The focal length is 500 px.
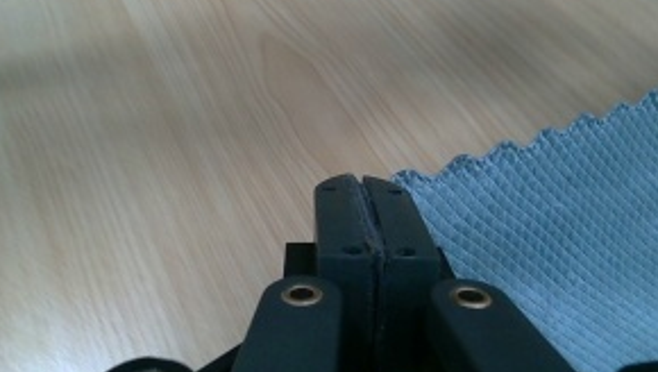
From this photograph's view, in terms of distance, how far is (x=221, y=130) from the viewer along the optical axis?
0.178 metres

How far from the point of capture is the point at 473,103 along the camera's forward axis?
0.200 meters

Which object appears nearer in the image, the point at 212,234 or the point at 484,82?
the point at 212,234

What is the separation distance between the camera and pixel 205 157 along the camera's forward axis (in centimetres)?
17.0

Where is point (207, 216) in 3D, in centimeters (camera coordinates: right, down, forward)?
(-3.9, 1.0, 15.7)

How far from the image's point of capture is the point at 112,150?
0.168 metres

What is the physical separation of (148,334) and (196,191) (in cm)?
4.9

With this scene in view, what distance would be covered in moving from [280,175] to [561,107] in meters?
0.120

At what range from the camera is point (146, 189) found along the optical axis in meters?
0.161

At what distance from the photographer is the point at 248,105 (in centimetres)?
18.6

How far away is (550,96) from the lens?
207 millimetres

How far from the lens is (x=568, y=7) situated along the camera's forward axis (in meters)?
0.243

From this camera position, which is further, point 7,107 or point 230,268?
point 7,107

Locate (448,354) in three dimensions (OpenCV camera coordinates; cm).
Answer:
(1.6, 2.2, 6.5)

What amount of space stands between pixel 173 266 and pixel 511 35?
0.584 ft

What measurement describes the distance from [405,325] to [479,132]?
0.420ft

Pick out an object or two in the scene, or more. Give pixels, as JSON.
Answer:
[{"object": "cloth", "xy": [634, 182]}]

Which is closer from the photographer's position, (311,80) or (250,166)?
(250,166)
